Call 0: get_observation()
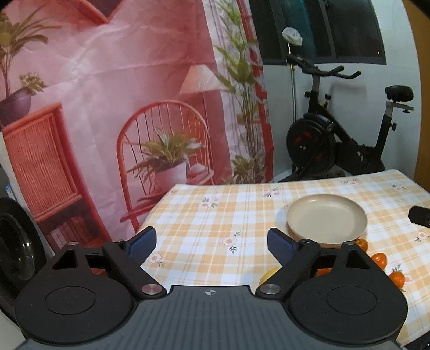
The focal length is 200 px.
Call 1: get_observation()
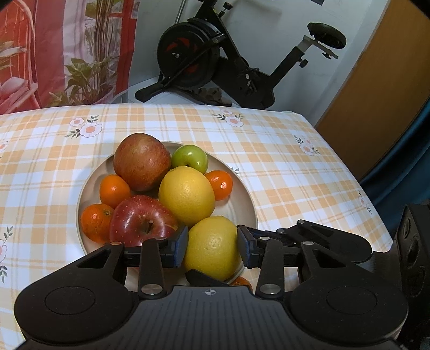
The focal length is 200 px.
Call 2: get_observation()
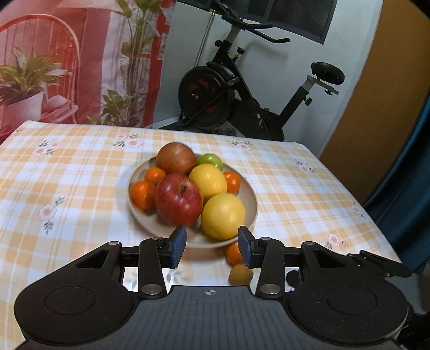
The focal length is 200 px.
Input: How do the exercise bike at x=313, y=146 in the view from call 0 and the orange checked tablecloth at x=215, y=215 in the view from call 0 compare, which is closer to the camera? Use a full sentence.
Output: When the exercise bike at x=313, y=146 in the view from call 0 and the orange checked tablecloth at x=215, y=215 in the view from call 0 are compared by distance to the camera, the closer is the orange checked tablecloth.
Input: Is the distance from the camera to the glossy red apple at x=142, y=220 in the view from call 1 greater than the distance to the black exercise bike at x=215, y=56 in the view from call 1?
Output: no
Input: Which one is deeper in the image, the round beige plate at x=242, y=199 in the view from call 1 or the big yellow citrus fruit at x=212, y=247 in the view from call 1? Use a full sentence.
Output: From the camera's viewpoint, the farther of the big yellow citrus fruit at x=212, y=247 in the view from call 1 and the round beige plate at x=242, y=199 in the view from call 1 is the round beige plate.
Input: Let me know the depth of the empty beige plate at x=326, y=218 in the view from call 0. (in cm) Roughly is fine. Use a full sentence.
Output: Looking through the camera, the empty beige plate at x=326, y=218 in the view from call 0 is about 41 centimetres away.
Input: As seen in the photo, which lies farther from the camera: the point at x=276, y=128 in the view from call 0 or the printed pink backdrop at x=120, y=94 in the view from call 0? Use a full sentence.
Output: Of the two, the point at x=276, y=128 in the view from call 0 and the printed pink backdrop at x=120, y=94 in the view from call 0, the farther is the point at x=276, y=128 in the view from call 0.
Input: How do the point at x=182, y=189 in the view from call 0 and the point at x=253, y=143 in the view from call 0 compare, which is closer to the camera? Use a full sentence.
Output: The nearer to the camera, of the point at x=182, y=189 in the view from call 0 and the point at x=253, y=143 in the view from call 0, is the point at x=182, y=189 in the view from call 0.
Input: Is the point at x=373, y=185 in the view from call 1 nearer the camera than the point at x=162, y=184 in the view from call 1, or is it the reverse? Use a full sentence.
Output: Between the point at x=373, y=185 in the view from call 1 and the point at x=162, y=184 in the view from call 1, the one that comes first in depth is the point at x=162, y=184 in the view from call 1.
